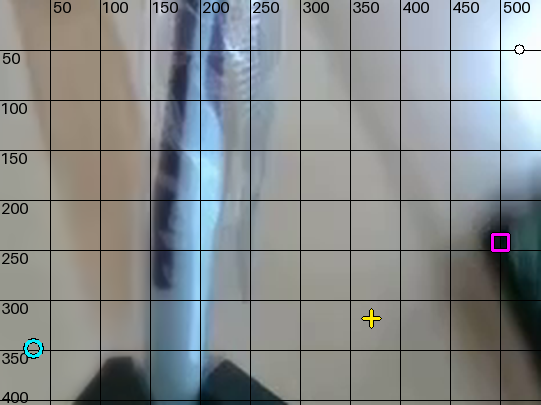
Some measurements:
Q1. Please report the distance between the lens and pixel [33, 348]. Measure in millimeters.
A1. 238

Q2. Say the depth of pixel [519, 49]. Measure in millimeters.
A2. 382

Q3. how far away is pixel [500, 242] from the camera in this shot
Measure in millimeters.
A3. 323

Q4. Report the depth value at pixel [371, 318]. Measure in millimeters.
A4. 287

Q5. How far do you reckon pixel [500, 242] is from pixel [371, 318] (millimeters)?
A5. 70

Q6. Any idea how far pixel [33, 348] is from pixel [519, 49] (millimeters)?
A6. 265

